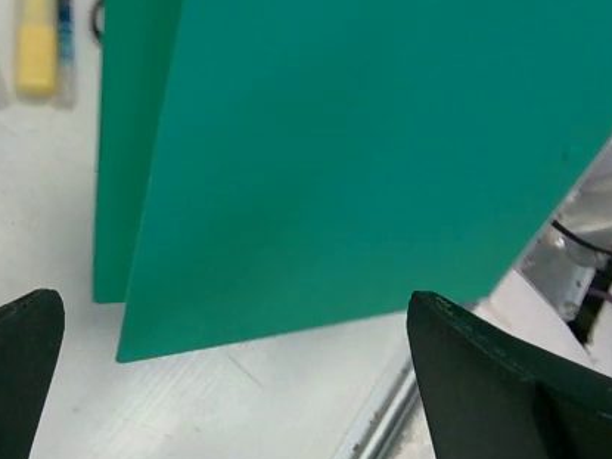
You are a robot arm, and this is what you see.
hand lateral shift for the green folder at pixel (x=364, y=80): Right 4.2 cm.
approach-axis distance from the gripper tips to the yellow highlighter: 24.2 cm.
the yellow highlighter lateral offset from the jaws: Left 13.0 cm.
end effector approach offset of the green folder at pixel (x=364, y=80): 7.9 cm.
